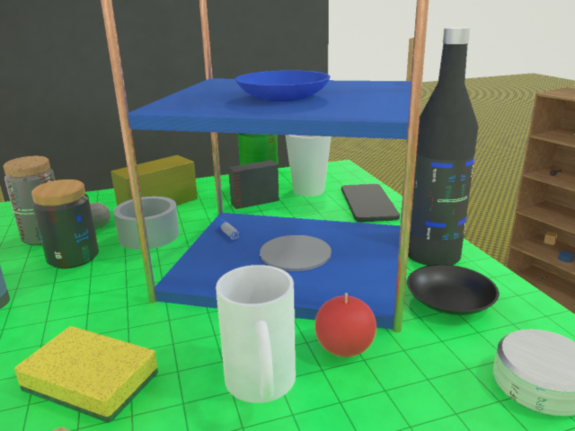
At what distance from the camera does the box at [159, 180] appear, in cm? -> roughly 85.9 cm
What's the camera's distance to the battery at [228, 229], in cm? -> roughly 73.5 cm
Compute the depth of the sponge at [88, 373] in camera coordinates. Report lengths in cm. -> roughly 45.9 cm
